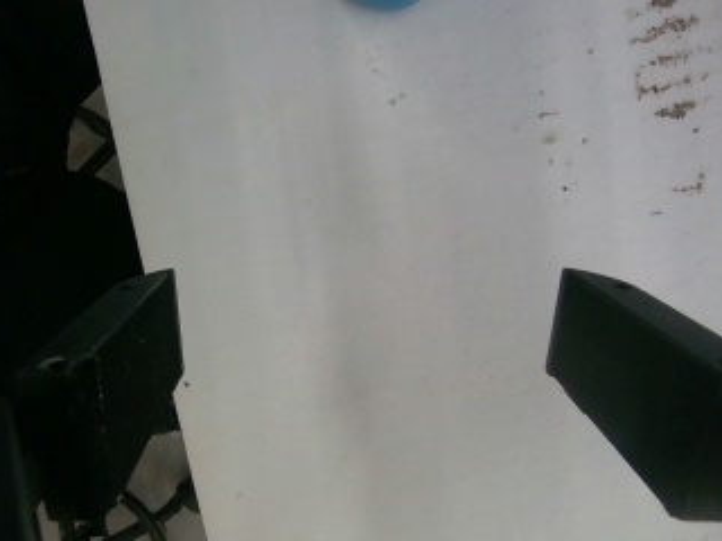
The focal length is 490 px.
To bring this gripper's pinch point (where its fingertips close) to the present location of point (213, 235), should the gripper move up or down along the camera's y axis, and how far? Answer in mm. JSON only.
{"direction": "up", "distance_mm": 22}

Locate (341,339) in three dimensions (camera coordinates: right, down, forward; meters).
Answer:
(-0.009, 0.030, 0.218)

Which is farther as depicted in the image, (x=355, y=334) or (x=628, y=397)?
(x=355, y=334)

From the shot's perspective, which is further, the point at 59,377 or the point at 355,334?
the point at 355,334

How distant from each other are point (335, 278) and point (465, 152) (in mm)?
78

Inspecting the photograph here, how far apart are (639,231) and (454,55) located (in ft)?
0.362

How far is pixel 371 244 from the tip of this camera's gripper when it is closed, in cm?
10.3

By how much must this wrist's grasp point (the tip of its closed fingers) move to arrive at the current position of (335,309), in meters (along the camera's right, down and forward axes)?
(-0.011, 0.011, 0.103)

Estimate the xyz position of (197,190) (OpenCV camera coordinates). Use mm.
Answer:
(-71, -35, 206)

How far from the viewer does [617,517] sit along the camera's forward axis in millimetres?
236

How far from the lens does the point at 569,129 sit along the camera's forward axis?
216mm

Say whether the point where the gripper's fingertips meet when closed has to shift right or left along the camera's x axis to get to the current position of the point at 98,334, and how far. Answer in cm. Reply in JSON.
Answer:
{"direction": "left", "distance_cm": 3.9}

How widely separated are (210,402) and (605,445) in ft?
0.592

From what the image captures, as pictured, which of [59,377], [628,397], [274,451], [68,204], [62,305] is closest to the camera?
[59,377]

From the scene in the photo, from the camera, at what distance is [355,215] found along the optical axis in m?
0.212

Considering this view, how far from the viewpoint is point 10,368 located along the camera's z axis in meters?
0.300

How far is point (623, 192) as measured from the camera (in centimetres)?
22.0

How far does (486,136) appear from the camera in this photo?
8.39 inches

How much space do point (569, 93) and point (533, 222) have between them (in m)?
0.056

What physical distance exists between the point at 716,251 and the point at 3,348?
0.398 m

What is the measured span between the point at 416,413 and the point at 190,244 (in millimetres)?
126

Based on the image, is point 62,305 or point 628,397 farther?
point 62,305

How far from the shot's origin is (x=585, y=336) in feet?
0.310

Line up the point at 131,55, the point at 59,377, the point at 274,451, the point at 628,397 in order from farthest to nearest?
the point at 274,451 > the point at 131,55 > the point at 628,397 > the point at 59,377

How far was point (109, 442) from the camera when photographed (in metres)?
0.069

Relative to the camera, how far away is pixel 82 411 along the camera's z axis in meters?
0.064

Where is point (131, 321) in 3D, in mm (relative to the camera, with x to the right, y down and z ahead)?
(-38, 8, 78)
